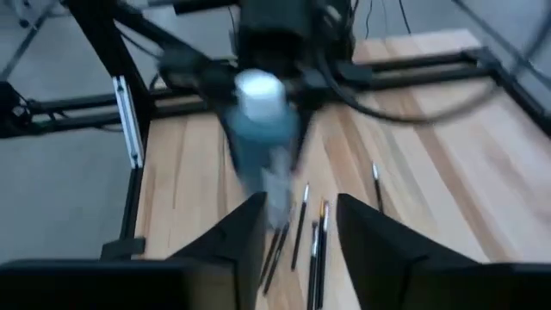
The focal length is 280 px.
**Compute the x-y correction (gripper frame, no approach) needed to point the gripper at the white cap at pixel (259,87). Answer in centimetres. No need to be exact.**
2 to the left / 3 up

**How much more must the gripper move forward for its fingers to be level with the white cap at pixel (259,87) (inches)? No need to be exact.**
4

